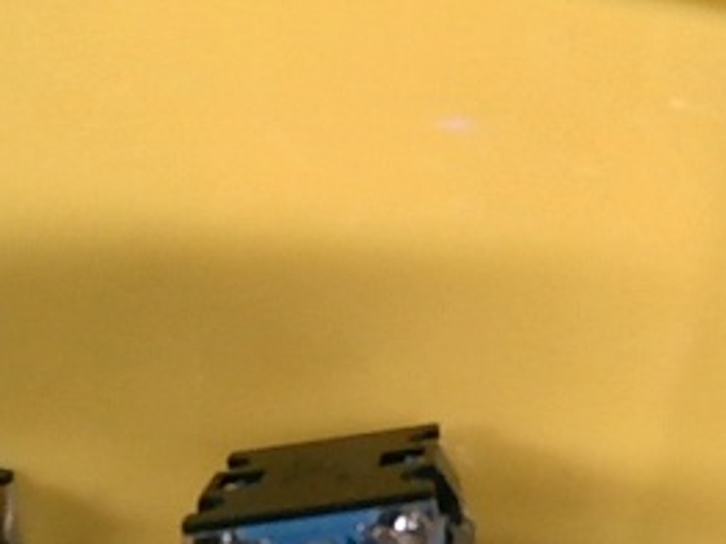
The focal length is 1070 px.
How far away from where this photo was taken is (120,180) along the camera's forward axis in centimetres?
16.6

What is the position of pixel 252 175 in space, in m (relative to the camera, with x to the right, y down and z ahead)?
(-0.016, -0.015, 0.163)

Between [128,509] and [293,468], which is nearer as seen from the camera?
[293,468]

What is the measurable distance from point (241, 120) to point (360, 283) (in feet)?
0.099

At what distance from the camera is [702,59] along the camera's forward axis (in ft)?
0.505

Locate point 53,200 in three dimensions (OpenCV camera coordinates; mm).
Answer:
(-47, -11, 167)

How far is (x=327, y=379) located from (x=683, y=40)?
0.074m

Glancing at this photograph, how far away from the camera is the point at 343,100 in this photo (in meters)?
0.160

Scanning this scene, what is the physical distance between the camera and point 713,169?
6.16 inches

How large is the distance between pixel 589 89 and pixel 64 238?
0.083 meters

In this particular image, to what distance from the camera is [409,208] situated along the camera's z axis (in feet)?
0.532

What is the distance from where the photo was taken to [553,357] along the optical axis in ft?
0.539

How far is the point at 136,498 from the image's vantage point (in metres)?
0.175

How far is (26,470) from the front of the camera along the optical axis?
0.176 m

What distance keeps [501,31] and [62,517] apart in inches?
4.13

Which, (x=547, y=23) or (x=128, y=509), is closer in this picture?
(x=547, y=23)

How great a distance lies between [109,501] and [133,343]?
27mm

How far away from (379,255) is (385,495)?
4.3 centimetres

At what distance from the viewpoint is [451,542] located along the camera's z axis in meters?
0.139

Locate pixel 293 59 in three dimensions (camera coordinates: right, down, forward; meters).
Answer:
(-0.010, -0.031, 0.160)
